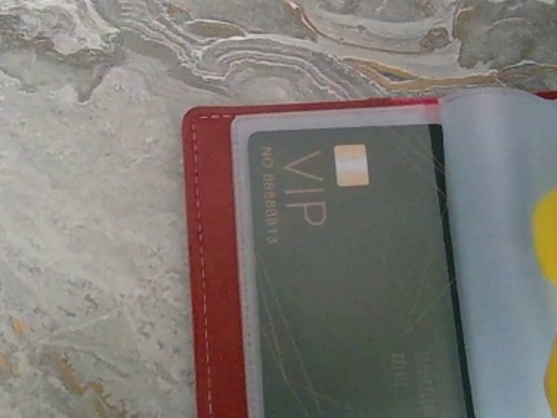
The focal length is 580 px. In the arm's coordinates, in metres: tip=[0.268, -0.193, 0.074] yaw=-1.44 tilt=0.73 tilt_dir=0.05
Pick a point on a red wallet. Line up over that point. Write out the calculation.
Red wallet: at (214, 306)
Going straight down, the gripper lands at: (242, 343)
Offset right in the picture ~ -0.007 m
Offset up in the picture ~ 0.009 m
Picture right, in the arm's axes = (cos(yaw), sin(yaw)) = (cos(-1.44), sin(-1.44)) = (0.130, -0.991)
Picture up, in the arm's axes = (-sin(yaw), cos(yaw)) = (0.991, 0.130)
Move = offset right * picture right + offset up * picture up = -0.007 * (0.130, -0.991) + 0.009 * (0.991, 0.130) = (0.008, 0.008) m
New position = tip + move = (0.268, -0.193) + (0.008, 0.008) = (0.276, -0.185) m
Length of the move = sqrt(0.008**2 + 0.008**2) = 0.011 m
Lined up already (within 0.02 m)? 0.011 < 0.02, so yes
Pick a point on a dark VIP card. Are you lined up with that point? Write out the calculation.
Dark VIP card: at (361, 306)
Going straight down, the gripper lands at: (242, 343)
Offset right in the picture ~ 0.030 m
Offset up in the picture ~ 0.008 m
Picture right, in the arm's axes = (cos(yaw), sin(yaw)) = (cos(-1.44), sin(-1.44)) = (0.130, -0.991)
Picture up, in the arm's axes = (-sin(yaw), cos(yaw)) = (0.991, 0.130)
Move = offset right * picture right + offset up * picture up = 0.030 * (0.130, -0.991) + 0.008 * (0.991, 0.130) = (0.012, -0.029) m
New position = tip + move = (0.268, -0.193) + (0.012, -0.029) = (0.280, -0.222) m
Length of the move = sqrt(0.012**2 + (-0.029)**2) = 0.031 m
Lined up (within 0.02 m)? 0.031 >= 0.02, so no
